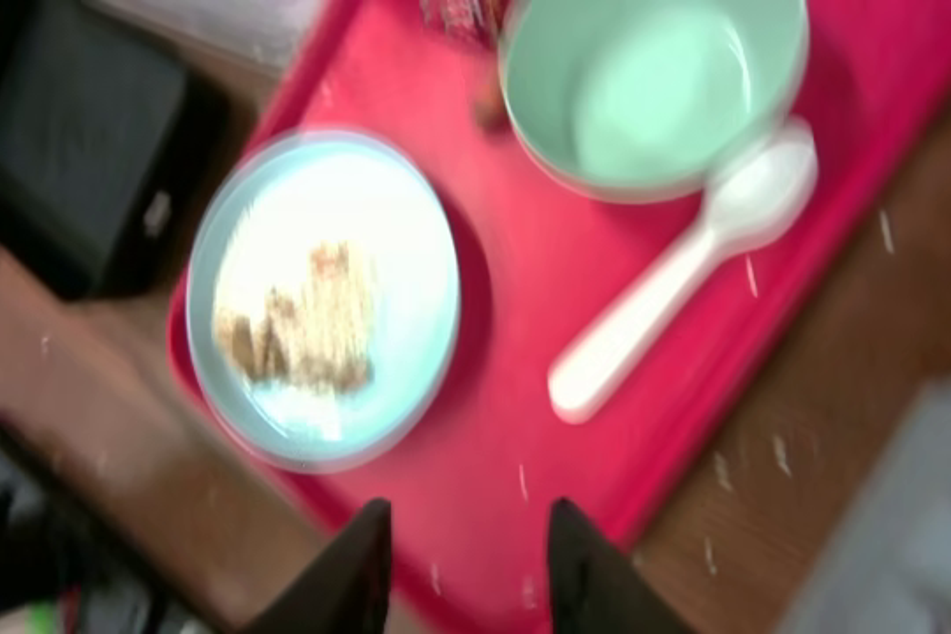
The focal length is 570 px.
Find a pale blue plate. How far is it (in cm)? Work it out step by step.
Pixel: (344, 187)
Endpoints: (323, 132), (323, 471)
Size in the image = 471 - 132 = 339 px
True size ≈ 18.9 cm
Distance from the camera = focal length * true size / size in the image = 570 * 18.9 / 339 = 31.8 cm
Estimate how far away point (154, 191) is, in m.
0.36
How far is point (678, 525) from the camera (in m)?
0.26
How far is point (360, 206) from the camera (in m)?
0.32
